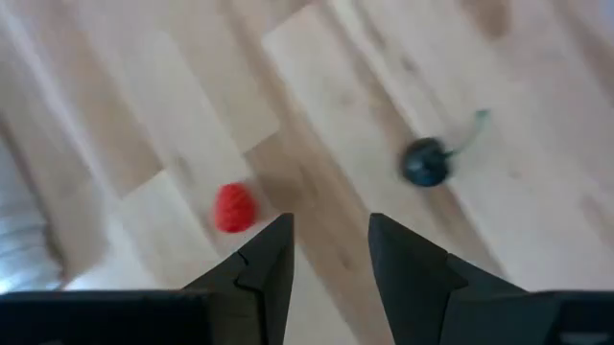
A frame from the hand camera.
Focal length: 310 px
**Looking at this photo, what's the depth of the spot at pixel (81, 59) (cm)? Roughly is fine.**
19 centimeters

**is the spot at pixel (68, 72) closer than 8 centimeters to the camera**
no

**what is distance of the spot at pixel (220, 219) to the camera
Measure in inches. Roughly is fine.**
7 inches

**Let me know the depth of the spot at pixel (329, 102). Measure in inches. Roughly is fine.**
7 inches

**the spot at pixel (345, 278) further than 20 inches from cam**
no

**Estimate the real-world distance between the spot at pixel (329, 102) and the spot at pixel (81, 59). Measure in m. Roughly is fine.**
0.16 meters

